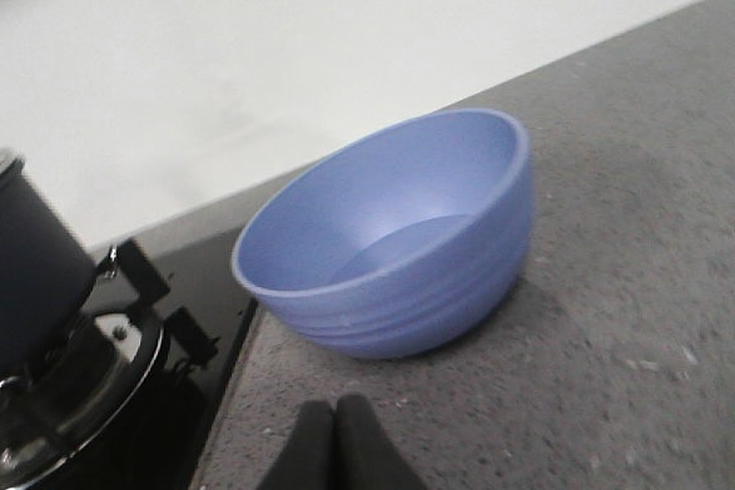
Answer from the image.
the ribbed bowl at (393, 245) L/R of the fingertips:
Right.
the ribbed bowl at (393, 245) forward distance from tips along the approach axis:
23.4 centimeters.
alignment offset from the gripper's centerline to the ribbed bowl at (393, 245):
Right 3.4 centimeters and down 3.5 centimeters.
